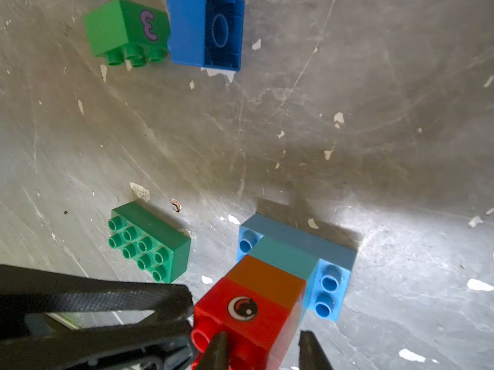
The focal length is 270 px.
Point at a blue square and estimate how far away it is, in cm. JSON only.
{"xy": [206, 10], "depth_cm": 11.6}
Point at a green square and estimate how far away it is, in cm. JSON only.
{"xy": [127, 28], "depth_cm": 13.7}
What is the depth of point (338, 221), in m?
0.146
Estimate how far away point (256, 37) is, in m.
0.138
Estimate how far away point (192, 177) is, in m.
0.185
